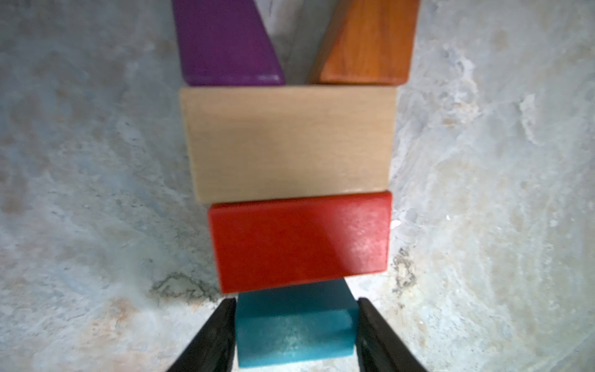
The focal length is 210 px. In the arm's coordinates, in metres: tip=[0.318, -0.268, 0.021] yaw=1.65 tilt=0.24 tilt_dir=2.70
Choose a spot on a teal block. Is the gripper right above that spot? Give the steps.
Teal block: at (292, 328)
Where the gripper would land: (293, 307)
Gap right in the picture ≈ -0.002 m
Gap up in the picture ≈ 0.008 m (measured parallel to the ground, though from here the point appears below the landing spot)
Picture right, in the arm's axes = (cos(yaw), sin(yaw)) = (cos(1.65), sin(1.65)) = (-0.079, 0.997)
Picture up, in the arm's axes = (-sin(yaw), cos(yaw)) = (-0.997, -0.079)
Move = gap right × picture right + gap up × picture up = -0.002 × (-0.079, 0.997) + 0.008 × (-0.997, -0.079) = (-0.008, -0.003) m
Target = tip + move = (0.318, -0.268) + (-0.008, -0.003) = (0.310, -0.271) m
Length of the move = √((-0.008)² + (-0.003)²) = 0.009 m
Lined up (within 0.02 m)? 0.009 < 0.02, so yes
